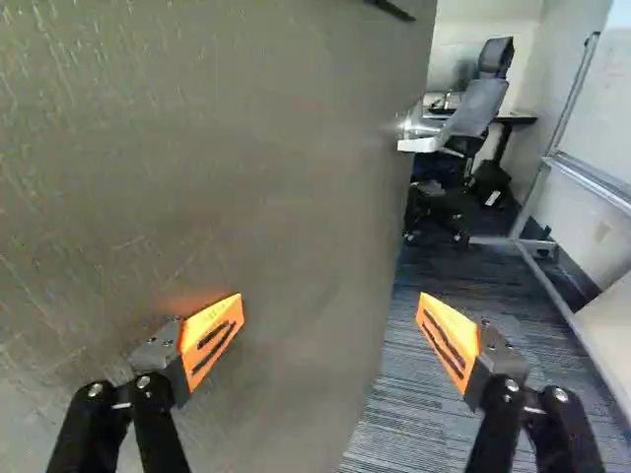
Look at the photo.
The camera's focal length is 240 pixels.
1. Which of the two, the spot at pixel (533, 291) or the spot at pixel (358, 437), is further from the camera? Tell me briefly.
The more distant is the spot at pixel (533, 291).
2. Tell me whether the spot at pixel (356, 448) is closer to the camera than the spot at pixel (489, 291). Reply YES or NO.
YES.
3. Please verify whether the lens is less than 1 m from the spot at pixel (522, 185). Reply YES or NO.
NO.
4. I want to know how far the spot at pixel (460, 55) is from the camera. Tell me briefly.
2.03 m or so.
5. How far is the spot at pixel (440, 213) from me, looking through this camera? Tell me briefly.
I'd say 2.05 m.
